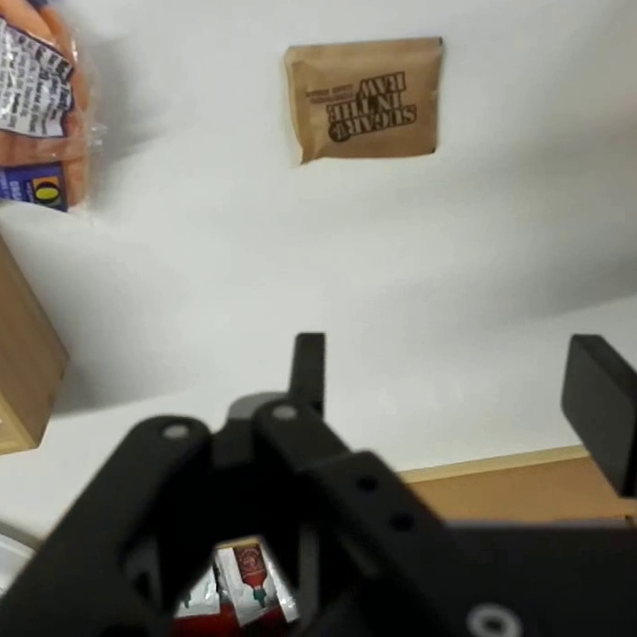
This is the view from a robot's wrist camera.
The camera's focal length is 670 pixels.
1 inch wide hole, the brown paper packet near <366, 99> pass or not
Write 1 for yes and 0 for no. 0
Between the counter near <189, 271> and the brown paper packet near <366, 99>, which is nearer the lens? In this photo, of the brown paper packet near <366, 99> and the counter near <189, 271>, the one closer to the camera is the brown paper packet.
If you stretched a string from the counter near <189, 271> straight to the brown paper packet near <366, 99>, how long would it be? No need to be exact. Straight-line distance, the counter near <189, 271> to the brown paper packet near <366, 99>: 12 centimetres.
